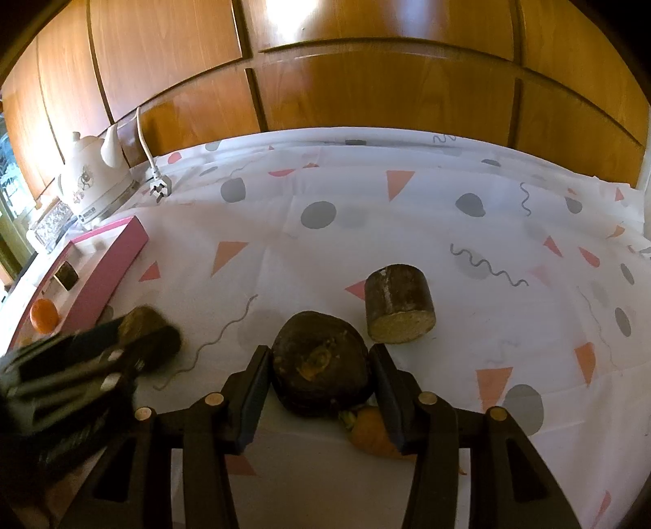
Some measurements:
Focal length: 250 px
<question>Is the cut cylinder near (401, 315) wider than what fits between fingers that open to 6.3 cm?
a: Yes
b: No</question>
<answer>b</answer>
<question>Pick the patterned cloth near (529, 252) as your reference: is the cut cylinder to the left or to the right in the frame?
a: right
b: left</question>
<answer>b</answer>
